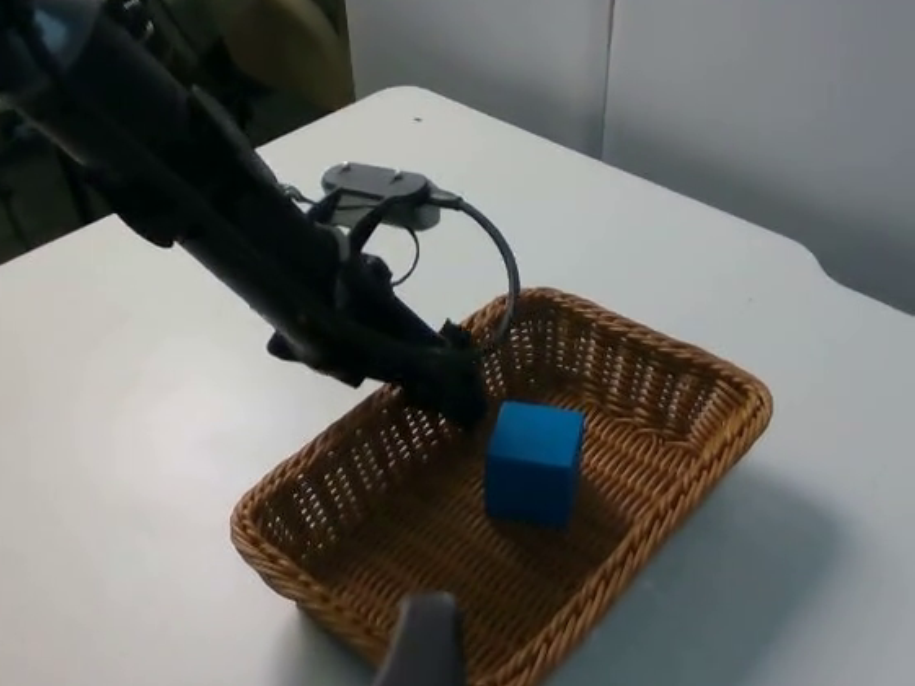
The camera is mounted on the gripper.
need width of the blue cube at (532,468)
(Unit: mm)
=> 54mm
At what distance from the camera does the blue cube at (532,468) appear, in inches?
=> 22.7in
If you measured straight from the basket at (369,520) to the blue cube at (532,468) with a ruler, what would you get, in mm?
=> 110mm
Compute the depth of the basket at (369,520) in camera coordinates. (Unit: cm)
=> 61.7cm
